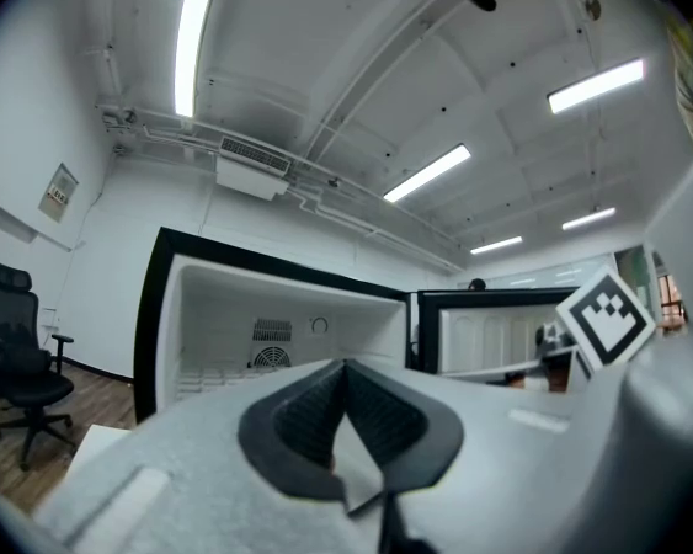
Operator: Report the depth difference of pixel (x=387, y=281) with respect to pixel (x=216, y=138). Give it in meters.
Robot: 2.21 m
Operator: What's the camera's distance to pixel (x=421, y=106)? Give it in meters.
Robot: 1.76 m
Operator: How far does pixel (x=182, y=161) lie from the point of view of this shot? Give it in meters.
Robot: 1.98 m
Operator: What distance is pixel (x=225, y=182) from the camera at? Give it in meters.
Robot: 2.24 m
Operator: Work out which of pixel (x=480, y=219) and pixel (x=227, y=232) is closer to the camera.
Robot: pixel (x=227, y=232)
